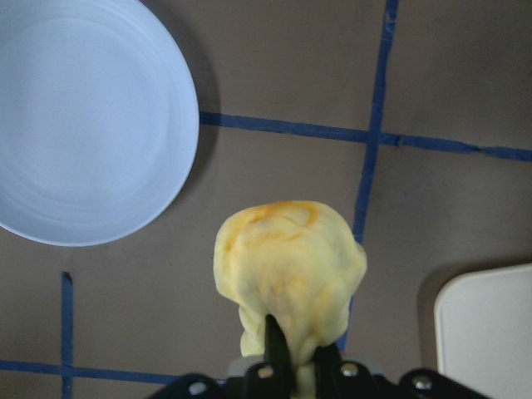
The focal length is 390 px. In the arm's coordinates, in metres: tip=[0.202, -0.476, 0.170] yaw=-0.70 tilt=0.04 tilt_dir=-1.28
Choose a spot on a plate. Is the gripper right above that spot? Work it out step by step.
Plate: at (100, 120)
Where the gripper would land: (296, 338)
Gap right in the picture ≈ -0.136 m
Gap up in the picture ≈ 0.104 m
Picture right, in the arm's axes = (cos(yaw), sin(yaw)) = (cos(-0.70), sin(-0.70)) = (0.765, -0.644)
Picture up, in the arm's axes = (-sin(yaw), cos(yaw)) = (0.644, 0.765)
Move = gap right × picture right + gap up × picture up = -0.136 × (0.765, -0.644) + 0.104 × (0.644, 0.765) = (-0.037, 0.167) m
Target = tip + move = (0.202, -0.476) + (-0.037, 0.167) = (0.165, -0.309) m
Length of the move = √((-0.037)² + 0.167²) = 0.171 m
Lined up (within 0.02 m)? 0.171 ≥ 0.02, so no
